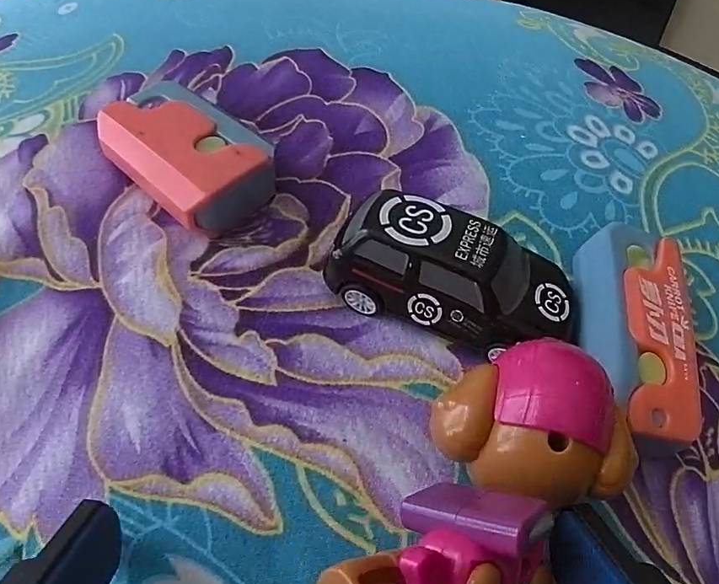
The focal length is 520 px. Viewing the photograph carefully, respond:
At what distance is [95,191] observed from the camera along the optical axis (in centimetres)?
16.6

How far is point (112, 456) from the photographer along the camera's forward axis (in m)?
0.117

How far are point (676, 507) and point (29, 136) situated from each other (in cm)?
27.2

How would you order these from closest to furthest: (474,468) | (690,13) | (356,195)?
(474,468) < (356,195) < (690,13)

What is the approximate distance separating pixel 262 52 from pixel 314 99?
0.150 feet

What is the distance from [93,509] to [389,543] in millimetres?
68

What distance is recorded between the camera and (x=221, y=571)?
0.104 meters

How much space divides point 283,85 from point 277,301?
106mm

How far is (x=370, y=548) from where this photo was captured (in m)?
0.110

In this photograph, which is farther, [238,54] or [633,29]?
[633,29]

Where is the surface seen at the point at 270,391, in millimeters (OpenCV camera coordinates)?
(-23, 26, 131)

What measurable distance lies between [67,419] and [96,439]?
0.037ft

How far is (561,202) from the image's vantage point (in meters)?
0.176

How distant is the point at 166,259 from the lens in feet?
0.501

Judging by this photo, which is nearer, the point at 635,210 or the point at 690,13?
the point at 635,210

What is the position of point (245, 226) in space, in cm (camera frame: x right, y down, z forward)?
(-3.7, -2.2, 16.5)

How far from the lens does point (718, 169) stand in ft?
0.652

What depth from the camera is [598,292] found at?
0.432ft

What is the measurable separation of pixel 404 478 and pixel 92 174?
0.151 metres

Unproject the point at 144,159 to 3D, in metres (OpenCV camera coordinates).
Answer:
(-0.070, -0.045, 0.156)

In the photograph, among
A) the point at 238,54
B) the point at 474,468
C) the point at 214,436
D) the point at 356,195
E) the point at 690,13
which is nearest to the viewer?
the point at 474,468

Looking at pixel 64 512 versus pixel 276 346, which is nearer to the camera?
pixel 64 512

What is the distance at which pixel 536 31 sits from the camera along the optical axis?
24.1cm
